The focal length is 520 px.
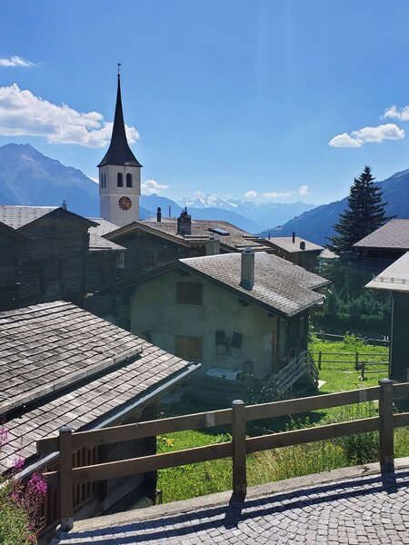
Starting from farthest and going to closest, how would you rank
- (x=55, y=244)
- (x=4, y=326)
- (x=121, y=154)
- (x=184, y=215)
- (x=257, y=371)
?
(x=121, y=154), (x=184, y=215), (x=55, y=244), (x=257, y=371), (x=4, y=326)

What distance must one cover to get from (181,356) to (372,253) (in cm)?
2934

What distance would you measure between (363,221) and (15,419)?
2012 inches

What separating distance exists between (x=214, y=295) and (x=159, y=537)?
663 inches

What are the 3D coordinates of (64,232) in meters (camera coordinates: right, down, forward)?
(-7.81, -2.27, 29.19)

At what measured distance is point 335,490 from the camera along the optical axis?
6012 mm

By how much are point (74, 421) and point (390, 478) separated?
3993 millimetres

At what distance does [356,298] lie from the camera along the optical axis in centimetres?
4684

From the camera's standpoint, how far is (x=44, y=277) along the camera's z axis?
27328mm

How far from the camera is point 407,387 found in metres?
6.82

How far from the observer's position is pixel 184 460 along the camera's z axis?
19.1ft

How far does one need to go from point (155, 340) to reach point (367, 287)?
9235mm

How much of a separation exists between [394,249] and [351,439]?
38858 mm

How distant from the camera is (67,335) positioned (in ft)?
30.1

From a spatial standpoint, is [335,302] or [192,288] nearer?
[192,288]

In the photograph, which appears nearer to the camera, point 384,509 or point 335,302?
point 384,509

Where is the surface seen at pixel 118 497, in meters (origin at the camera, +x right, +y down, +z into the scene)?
(-1.39, 3.64, 8.44)

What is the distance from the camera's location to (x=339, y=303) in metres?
41.8

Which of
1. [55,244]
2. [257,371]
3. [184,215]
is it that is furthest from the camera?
[184,215]

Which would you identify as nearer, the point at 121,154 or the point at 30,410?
the point at 30,410

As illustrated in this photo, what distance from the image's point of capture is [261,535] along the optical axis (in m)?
5.09

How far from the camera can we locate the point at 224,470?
12.4 metres

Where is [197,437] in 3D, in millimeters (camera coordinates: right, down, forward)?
(-228, 5529, 17469)
